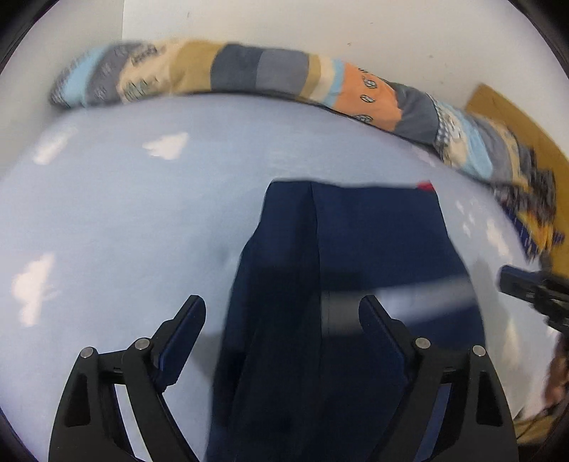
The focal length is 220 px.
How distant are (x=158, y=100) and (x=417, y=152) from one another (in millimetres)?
635

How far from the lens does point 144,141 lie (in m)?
0.28

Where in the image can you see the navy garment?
(356, 249)

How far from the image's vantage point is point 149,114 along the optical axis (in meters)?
0.34

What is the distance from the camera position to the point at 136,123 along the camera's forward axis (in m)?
0.32

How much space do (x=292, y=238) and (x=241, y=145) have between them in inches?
7.13

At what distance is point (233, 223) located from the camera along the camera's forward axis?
207 millimetres

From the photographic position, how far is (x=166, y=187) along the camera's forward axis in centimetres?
22.4

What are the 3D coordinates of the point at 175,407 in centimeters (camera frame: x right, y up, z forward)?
(-7.6, -11.8, 10.4)

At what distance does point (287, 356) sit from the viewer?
130 mm

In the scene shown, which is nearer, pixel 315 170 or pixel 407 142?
pixel 315 170

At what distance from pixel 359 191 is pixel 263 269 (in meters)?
0.14

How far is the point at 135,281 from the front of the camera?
155mm

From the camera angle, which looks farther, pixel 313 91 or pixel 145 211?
pixel 313 91

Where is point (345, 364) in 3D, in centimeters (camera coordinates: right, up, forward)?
(4.2, -8.6, 12.7)

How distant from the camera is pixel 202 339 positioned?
140 millimetres

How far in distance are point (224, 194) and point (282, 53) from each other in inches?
16.62

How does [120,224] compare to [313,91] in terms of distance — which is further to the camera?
[313,91]
